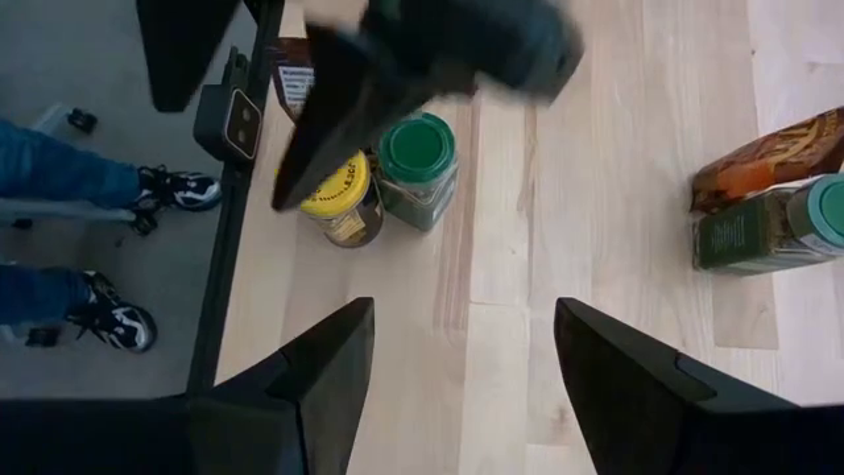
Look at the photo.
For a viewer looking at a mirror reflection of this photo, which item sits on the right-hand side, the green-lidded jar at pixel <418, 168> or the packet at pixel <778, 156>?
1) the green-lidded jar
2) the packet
1
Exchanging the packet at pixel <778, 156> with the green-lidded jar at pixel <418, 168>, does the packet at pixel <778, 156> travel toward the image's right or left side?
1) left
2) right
1
